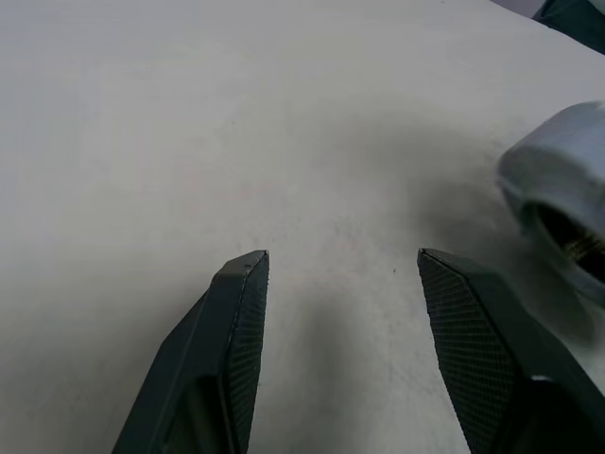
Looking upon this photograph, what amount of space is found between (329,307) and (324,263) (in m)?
0.021

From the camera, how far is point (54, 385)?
10.0 centimetres

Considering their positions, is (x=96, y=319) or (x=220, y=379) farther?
(x=96, y=319)

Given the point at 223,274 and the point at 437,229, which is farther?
the point at 437,229

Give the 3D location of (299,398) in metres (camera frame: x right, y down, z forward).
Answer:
(-0.001, 0.050, 0.109)

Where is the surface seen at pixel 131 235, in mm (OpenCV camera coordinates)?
(-64, 3, 139)

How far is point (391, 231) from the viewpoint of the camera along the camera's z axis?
0.168m

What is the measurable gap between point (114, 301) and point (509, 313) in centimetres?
11.1

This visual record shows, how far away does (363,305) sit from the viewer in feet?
0.457

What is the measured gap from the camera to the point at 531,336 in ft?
0.201

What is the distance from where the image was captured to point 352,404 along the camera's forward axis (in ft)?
0.369

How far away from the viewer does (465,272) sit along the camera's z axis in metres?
0.077

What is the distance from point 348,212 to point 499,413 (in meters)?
0.116

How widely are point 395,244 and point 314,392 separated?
0.250ft

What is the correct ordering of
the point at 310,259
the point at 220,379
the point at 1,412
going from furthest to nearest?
the point at 310,259
the point at 1,412
the point at 220,379

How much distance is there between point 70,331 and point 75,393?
0.019 meters

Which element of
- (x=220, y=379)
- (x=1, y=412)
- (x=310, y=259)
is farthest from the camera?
(x=310, y=259)

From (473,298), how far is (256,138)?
0.147 m

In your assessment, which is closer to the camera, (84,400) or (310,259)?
(84,400)

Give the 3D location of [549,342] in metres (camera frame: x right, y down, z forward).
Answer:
(0.041, 0.019, 0.061)

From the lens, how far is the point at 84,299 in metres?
0.117

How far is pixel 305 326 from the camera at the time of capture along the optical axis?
0.128m

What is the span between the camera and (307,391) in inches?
4.40
